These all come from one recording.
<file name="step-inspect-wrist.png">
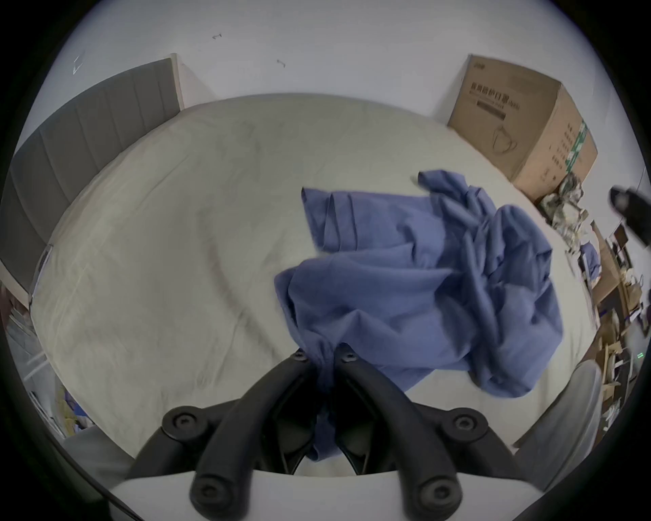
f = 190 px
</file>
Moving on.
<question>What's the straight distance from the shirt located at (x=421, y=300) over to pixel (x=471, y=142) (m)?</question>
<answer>0.964 m</answer>
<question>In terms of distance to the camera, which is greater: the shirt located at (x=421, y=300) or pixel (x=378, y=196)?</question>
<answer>pixel (x=378, y=196)</answer>
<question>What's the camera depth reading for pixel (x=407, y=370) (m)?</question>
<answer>0.126 m</answer>
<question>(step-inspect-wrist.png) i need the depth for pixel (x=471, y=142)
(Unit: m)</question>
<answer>0.616 m</answer>
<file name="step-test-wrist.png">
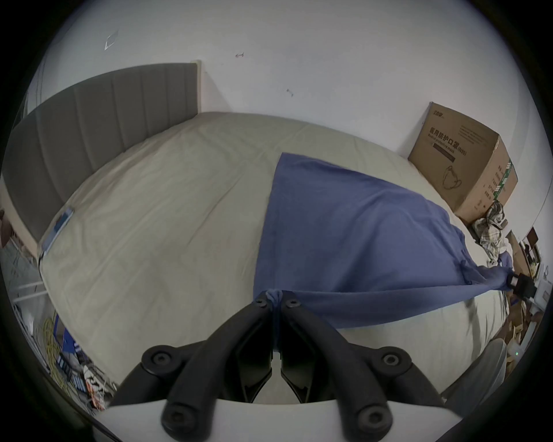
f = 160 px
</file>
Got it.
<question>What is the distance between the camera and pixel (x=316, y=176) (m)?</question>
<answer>0.366 m</answer>
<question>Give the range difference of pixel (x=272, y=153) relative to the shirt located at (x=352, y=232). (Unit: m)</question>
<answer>0.187 m</answer>
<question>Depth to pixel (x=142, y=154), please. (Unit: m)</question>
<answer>0.387 m</answer>
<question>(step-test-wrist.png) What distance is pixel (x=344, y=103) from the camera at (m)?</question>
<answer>0.757 m</answer>
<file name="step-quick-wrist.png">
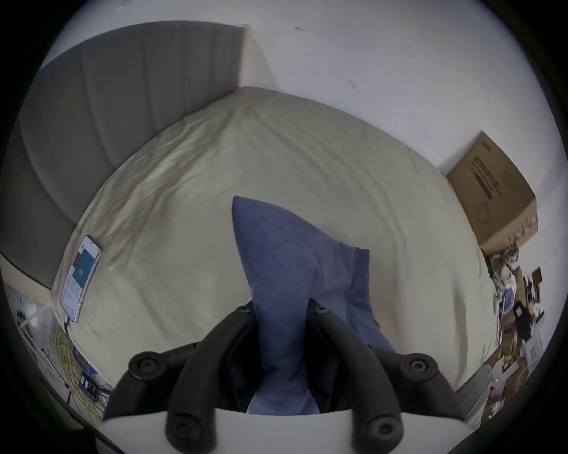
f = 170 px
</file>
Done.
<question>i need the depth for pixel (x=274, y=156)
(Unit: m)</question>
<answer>0.367 m</answer>
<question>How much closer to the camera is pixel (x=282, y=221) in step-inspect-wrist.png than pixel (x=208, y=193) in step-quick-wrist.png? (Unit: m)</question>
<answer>0.084 m</answer>
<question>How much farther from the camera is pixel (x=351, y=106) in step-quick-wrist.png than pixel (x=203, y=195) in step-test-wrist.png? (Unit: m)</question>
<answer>0.434 m</answer>
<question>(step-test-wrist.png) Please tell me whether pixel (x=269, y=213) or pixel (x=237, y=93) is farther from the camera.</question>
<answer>pixel (x=237, y=93)</answer>
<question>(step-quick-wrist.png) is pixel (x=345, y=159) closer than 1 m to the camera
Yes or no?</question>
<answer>yes</answer>
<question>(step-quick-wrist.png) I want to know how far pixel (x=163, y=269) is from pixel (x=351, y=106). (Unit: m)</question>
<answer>1.053 m</answer>
